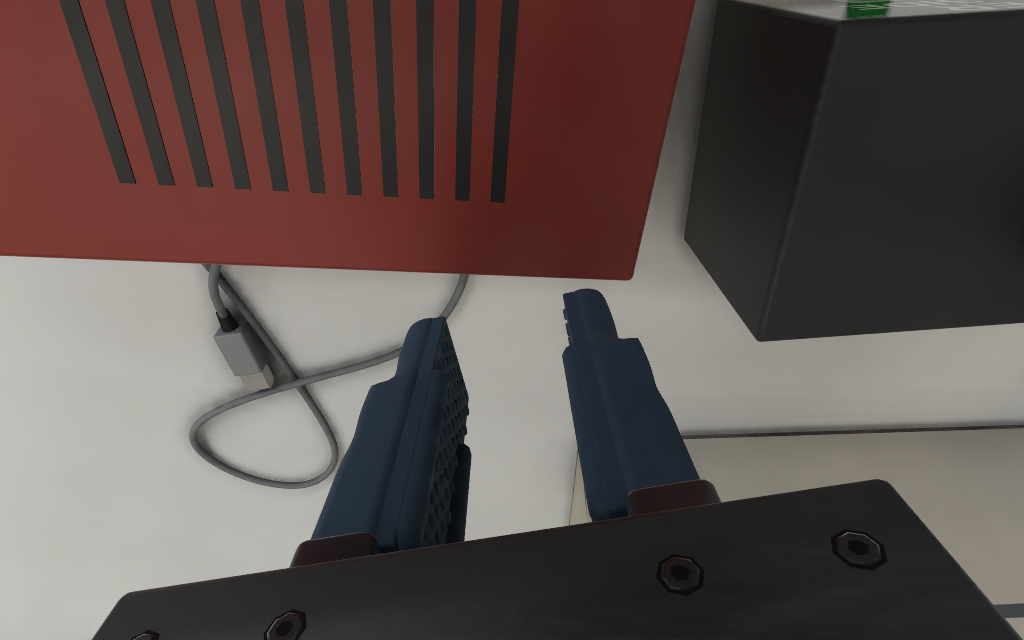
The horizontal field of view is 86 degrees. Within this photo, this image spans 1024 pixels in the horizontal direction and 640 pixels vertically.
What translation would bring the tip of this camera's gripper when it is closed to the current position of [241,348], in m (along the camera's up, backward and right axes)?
(-0.006, -0.116, -0.133)

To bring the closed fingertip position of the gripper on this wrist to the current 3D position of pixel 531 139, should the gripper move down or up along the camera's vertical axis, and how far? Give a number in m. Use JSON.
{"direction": "up", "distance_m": 0.056}

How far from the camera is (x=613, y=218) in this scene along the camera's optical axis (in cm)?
16.2

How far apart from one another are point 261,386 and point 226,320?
0.041 meters

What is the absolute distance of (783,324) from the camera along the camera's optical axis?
188 mm

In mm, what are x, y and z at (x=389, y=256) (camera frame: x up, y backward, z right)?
(19, -165, -37)

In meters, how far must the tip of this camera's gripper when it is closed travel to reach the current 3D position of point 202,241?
0.095

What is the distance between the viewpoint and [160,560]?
14.94 inches

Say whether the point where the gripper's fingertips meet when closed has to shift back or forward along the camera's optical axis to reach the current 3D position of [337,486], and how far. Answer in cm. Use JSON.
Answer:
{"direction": "back", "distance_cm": 5.9}

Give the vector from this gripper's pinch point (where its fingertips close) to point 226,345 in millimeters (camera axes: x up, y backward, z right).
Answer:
(-5, -114, -140)

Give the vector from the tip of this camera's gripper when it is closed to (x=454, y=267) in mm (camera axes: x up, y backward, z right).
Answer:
(24, -15, -18)

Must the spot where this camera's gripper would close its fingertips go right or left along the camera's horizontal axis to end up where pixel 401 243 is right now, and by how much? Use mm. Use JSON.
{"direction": "left", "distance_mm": 33}

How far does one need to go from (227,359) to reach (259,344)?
0.64 inches

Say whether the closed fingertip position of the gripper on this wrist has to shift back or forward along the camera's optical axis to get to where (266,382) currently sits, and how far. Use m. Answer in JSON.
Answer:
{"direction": "forward", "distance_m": 0.131}

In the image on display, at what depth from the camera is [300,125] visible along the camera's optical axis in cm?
14.3

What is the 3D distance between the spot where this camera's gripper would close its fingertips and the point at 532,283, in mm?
121

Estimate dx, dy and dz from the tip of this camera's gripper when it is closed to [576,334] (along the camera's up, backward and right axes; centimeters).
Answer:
(0.4, 2.9, 1.4)

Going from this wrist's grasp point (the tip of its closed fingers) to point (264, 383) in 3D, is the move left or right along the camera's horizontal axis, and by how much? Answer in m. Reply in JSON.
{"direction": "left", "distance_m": 0.129}

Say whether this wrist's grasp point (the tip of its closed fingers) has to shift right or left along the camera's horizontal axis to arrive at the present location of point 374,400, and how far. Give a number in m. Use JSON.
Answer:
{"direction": "left", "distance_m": 0.030}

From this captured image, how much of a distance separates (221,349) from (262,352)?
0.019 m
